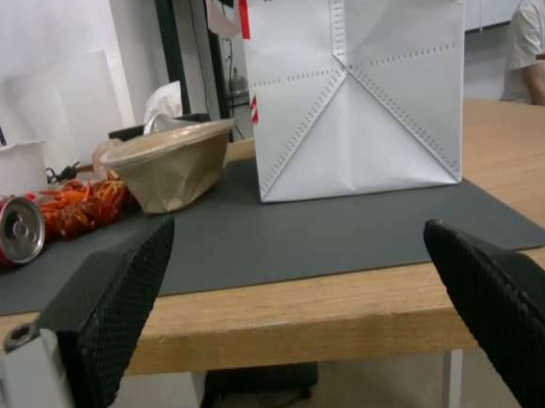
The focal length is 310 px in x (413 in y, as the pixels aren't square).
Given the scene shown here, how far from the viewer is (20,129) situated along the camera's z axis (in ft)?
2.856

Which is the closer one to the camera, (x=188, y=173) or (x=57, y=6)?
(x=188, y=173)

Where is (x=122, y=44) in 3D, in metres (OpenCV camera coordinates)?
(-0.397, -0.316, 0.809)

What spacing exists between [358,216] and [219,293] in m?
0.130

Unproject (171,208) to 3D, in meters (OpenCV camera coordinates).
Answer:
(-0.125, 0.005, 0.376)

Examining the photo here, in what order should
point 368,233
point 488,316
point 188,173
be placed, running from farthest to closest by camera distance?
point 188,173 → point 368,233 → point 488,316

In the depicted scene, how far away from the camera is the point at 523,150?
0.325 meters

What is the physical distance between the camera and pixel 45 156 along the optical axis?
34.88 inches

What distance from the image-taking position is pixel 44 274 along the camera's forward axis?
29.5 cm

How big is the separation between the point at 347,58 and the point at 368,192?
0.099m

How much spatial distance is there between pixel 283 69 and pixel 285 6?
0.138 feet

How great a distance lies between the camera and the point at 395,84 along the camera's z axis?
280 millimetres

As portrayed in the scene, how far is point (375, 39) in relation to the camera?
0.913ft

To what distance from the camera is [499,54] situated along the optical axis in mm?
2605

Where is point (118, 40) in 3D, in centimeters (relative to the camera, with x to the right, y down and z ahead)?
(-40.2, -32.1, 79.8)

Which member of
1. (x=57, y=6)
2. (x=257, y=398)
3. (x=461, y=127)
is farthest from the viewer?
(x=257, y=398)

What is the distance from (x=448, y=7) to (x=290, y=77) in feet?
0.461

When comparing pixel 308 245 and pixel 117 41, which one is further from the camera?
pixel 117 41

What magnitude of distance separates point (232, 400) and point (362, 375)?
0.498 meters

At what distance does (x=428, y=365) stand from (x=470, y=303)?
1237 mm

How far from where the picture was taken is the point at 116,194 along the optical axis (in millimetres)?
405

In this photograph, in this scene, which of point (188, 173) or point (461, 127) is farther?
point (188, 173)

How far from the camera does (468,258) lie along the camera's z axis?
9.3 cm
